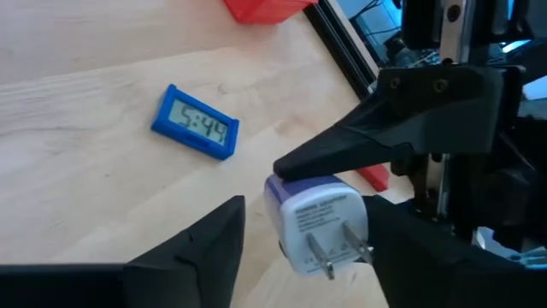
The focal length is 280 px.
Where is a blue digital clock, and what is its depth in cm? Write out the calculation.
Position in the image: (189, 121)
Edge pixels: (161, 106), (236, 139)
Apparent size = √((236 - 161)² + (139 - 106)²) = 82 px
Actual size ≈ 6.0 cm
Depth = focal length × actual size / apparent size = 280 × 6.0 / 82 = 20.5 cm
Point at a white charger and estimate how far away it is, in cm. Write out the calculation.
Position in the image: (316, 209)
Edge pixels: (279, 236), (363, 202)
Apparent size = √((363 - 279)² + (236 - 202)²) = 91 px
Actual size ≈ 3.0 cm
Depth = focal length × actual size / apparent size = 280 × 3.0 / 91 = 9.2 cm
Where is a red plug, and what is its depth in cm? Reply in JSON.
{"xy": [374, 174], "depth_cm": 36.2}
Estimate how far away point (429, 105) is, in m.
0.114
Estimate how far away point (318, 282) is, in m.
0.243
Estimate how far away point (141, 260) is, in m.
0.061
